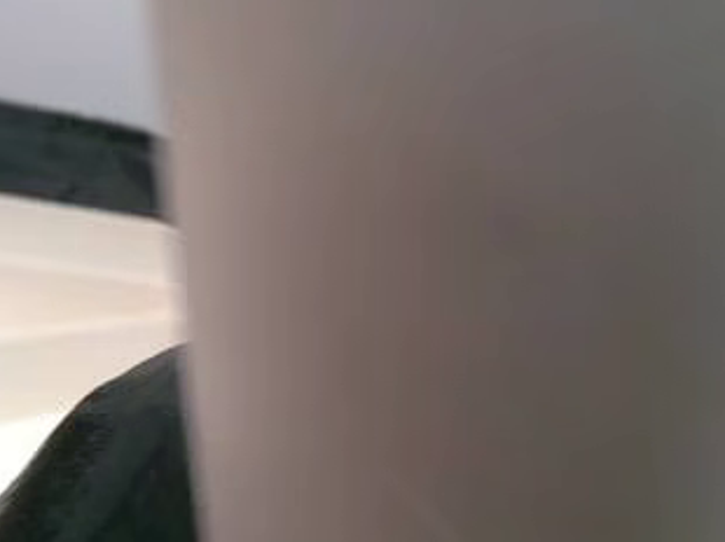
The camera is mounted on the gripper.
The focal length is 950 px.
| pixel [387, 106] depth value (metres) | 0.05 |
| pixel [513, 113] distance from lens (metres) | 0.05 |
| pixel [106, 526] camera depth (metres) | 0.07 |
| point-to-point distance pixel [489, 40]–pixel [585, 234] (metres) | 0.01 |
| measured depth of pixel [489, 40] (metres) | 0.04 |
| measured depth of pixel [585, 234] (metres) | 0.05 |
